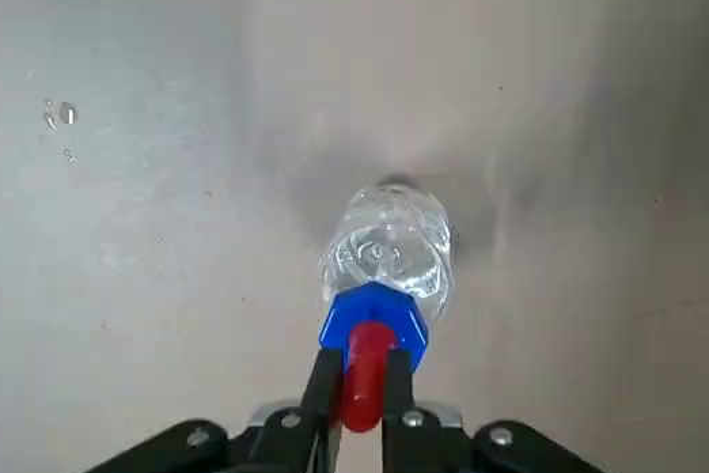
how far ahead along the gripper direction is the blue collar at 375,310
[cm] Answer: 1.9 cm.
